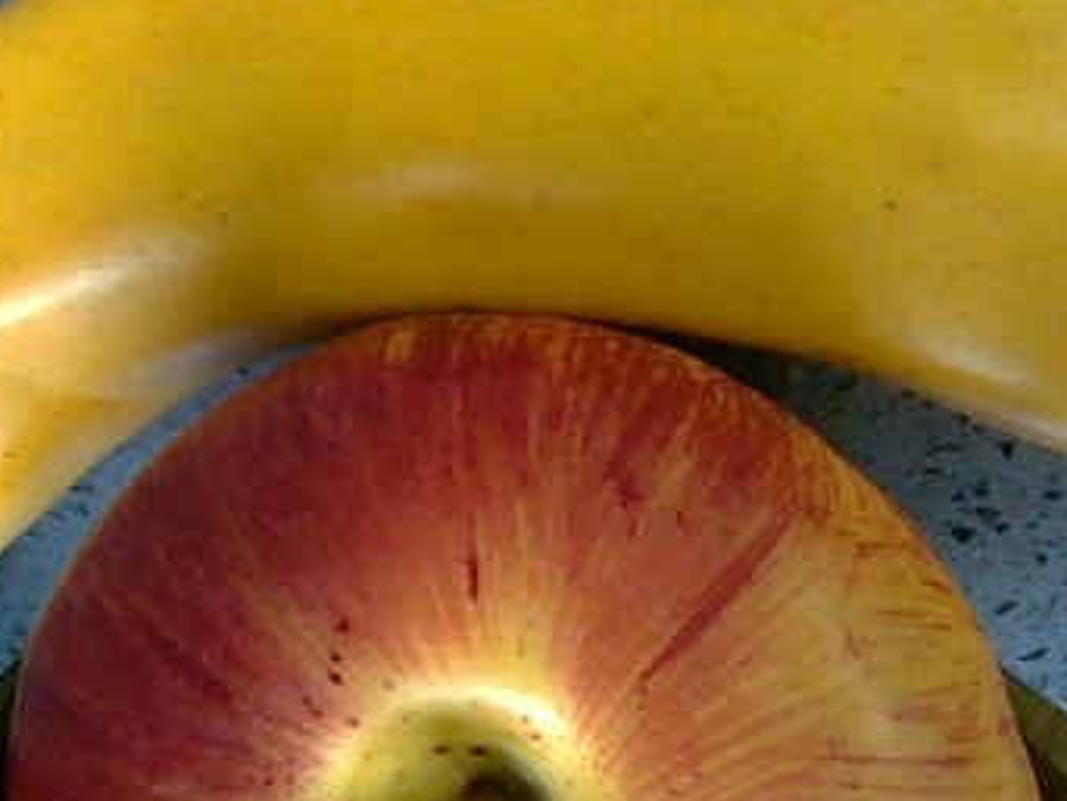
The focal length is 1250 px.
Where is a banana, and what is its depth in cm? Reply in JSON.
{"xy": [1034, 179], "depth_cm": 8.3}
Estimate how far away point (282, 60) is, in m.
0.093
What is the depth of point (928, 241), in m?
0.085
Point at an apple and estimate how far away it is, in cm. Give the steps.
Position in the image: (519, 768)
Edge pixels: (10, 737), (1015, 737)
Size in pixels = 1015 - 10 = 1005 px
True size ≈ 5.9 cm
Depth = focal length × true size / size in pixels = 1250 × 5.9 / 1005 = 7.3 cm
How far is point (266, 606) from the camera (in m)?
0.071
